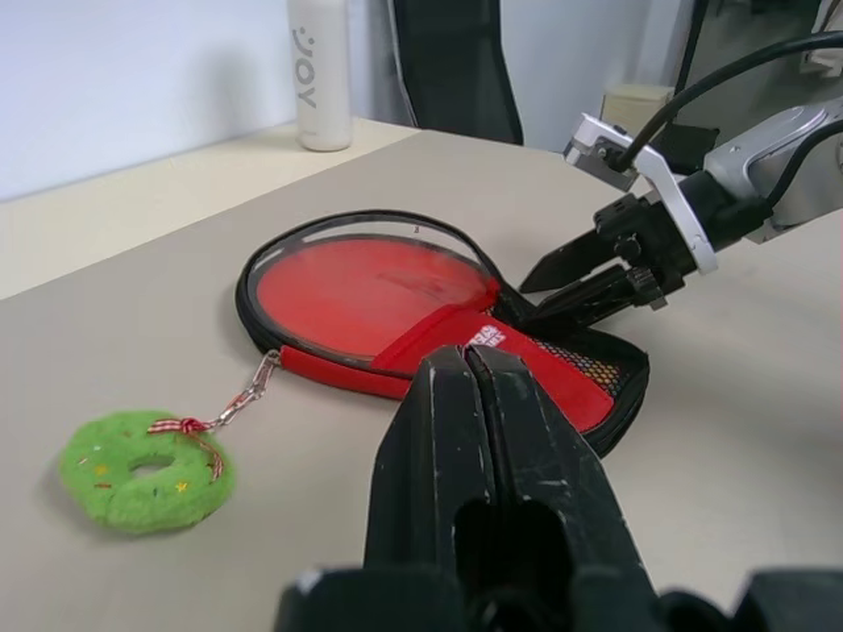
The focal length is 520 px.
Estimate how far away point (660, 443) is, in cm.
26.4
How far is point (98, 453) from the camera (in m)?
0.234
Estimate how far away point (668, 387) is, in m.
0.297
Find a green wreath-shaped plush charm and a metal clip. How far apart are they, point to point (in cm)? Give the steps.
Green wreath-shaped plush charm: pixel (191, 486), depth ≈ 22.6 cm
Metal clip: pixel (253, 394), depth ≈ 28.6 cm
Gap in the image plane ≈ 3.3 cm
Depth gap = 28.6 - 22.6 = 6.0 cm
Distance = √(gap in the image plane² + depth gap²) = √(3.3² + 6.0²) = 6.8 cm
